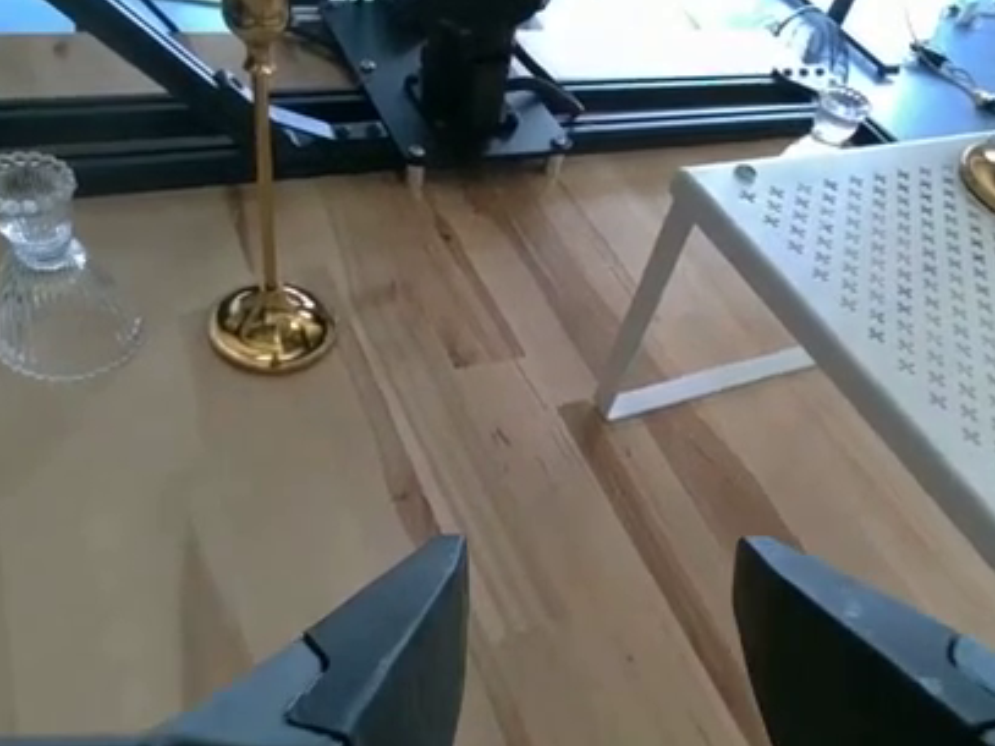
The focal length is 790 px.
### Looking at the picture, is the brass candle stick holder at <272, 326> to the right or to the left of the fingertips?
left

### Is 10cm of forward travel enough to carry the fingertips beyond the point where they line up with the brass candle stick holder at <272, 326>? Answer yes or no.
no

